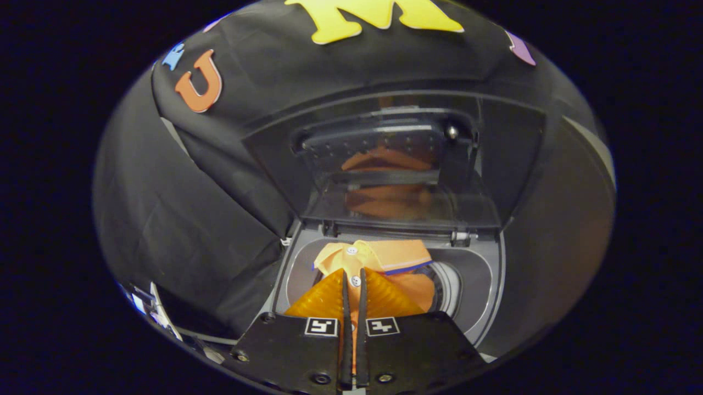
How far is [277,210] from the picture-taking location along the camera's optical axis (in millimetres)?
951

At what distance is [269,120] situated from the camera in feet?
1.535

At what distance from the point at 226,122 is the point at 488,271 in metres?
0.862

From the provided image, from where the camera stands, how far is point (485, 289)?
0.166 m

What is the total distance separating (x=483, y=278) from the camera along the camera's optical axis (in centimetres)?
18.3

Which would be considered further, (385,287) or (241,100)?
(241,100)

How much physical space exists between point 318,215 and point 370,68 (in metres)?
0.404

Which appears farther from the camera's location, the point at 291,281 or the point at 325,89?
the point at 325,89

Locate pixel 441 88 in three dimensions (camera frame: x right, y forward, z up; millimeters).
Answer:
(214, 317, 322)

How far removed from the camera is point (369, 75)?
0.324 metres

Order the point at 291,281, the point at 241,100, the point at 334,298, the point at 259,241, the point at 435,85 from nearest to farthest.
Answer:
1. the point at 334,298
2. the point at 291,281
3. the point at 435,85
4. the point at 241,100
5. the point at 259,241

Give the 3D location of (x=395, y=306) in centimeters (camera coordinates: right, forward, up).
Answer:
(2.3, 8.3, -7.2)

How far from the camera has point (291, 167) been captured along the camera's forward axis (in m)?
0.218

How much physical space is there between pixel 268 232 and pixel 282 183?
875 mm

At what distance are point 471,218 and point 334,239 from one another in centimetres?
21.9

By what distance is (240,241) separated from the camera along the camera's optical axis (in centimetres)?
81.8

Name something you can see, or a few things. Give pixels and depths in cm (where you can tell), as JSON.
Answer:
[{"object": "grey panel", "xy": [571, 230]}, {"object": "grey top-loading washing machine", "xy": [478, 285], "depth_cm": 18.7}, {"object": "orange polo shirt", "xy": [384, 258]}]

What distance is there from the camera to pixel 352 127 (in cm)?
15.4
